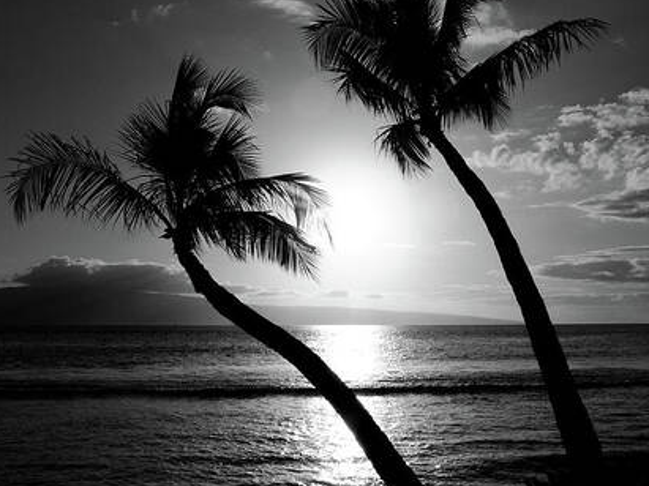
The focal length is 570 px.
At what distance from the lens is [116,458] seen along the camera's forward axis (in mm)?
16845

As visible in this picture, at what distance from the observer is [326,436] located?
67.5 feet

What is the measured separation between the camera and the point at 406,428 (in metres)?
22.6

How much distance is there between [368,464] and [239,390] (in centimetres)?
1990

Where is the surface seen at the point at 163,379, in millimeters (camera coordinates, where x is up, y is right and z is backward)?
(-9605, -11363, -40487)

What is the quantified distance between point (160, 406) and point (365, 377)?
70.1 ft

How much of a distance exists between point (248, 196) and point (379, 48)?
11.9 feet

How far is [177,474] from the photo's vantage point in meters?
15.1

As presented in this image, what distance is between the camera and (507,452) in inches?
699

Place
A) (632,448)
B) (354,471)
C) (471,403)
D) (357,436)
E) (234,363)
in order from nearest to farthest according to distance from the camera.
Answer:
(357,436), (354,471), (632,448), (471,403), (234,363)

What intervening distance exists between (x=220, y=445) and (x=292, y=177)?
14.0 meters

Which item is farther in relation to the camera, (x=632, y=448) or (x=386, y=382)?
(x=386, y=382)

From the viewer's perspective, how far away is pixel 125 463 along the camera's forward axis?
1624cm

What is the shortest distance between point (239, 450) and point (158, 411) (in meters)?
9.68

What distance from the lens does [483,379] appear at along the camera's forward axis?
41.6m

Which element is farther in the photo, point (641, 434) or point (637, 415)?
point (637, 415)

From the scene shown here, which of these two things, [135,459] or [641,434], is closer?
[135,459]

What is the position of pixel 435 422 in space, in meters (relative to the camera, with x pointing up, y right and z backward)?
(-7.37, 4.54, -23.95)

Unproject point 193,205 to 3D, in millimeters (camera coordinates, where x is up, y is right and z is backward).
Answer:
(471, -1659, -7176)

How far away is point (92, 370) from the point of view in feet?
158

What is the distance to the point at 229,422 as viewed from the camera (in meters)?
23.8

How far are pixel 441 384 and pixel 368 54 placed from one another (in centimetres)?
3298

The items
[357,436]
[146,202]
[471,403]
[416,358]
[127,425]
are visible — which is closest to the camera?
[357,436]
